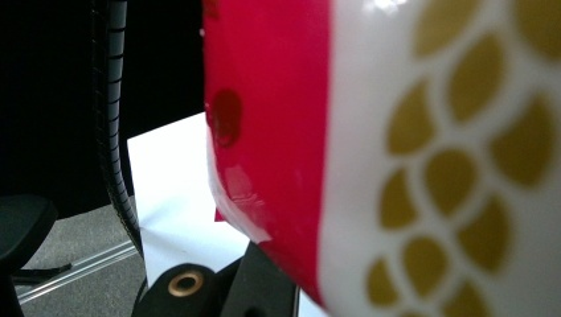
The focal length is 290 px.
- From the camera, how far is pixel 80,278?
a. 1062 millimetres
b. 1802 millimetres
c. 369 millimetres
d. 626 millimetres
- a.
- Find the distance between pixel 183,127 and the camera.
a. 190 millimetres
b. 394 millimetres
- b.
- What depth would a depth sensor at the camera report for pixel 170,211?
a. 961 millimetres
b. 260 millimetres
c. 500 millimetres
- b.
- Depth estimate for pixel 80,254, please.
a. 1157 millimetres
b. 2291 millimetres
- a.
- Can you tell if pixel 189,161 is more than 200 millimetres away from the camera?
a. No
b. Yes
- b.
